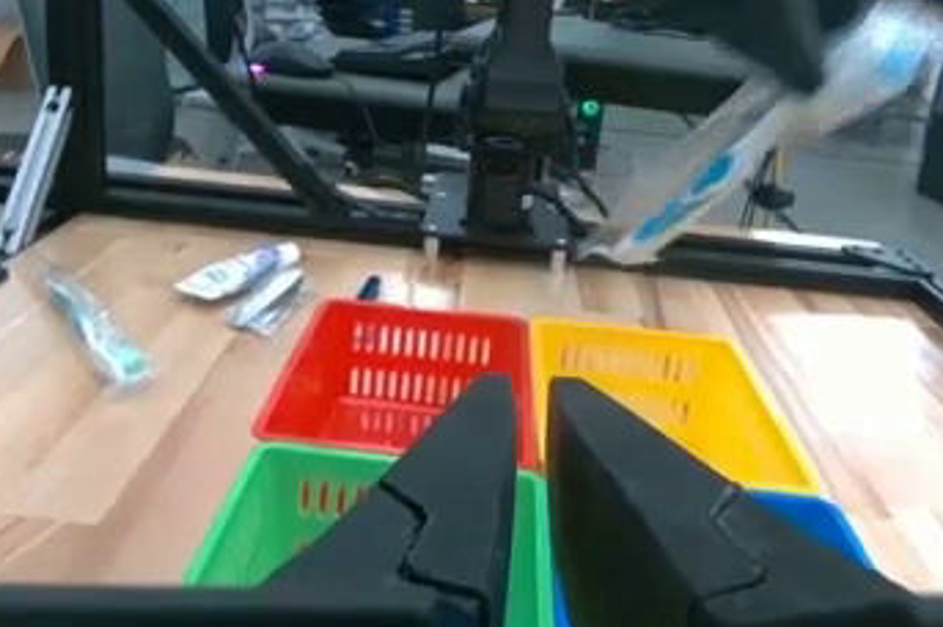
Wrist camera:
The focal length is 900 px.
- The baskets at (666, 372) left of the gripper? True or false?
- False
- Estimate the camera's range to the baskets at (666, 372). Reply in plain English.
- Somewhere near 49.1 cm.
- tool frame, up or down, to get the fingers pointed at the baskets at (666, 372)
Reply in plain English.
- Move down.
